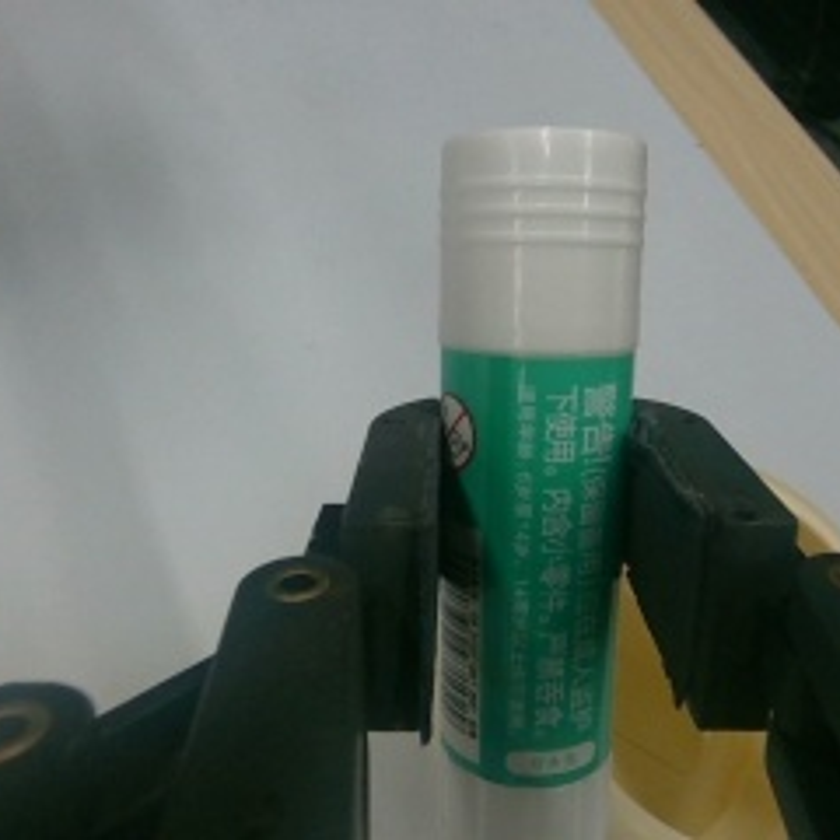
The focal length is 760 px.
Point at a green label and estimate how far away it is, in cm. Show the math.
Location: (533, 411)
Opposite edges: (529, 785), (537, 359)
Size in pixels = √((537 - 529)² + (785 - 359)²) = 426 px
Real size ≈ 5.4 cm
Distance from the camera = focal length × real size / size in pixels = 760 × 5.4 / 426 = 9.6 cm
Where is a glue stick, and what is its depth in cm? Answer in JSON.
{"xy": [544, 183], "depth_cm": 8.4}
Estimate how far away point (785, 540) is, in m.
0.07
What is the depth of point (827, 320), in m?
0.35
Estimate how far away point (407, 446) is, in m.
0.09
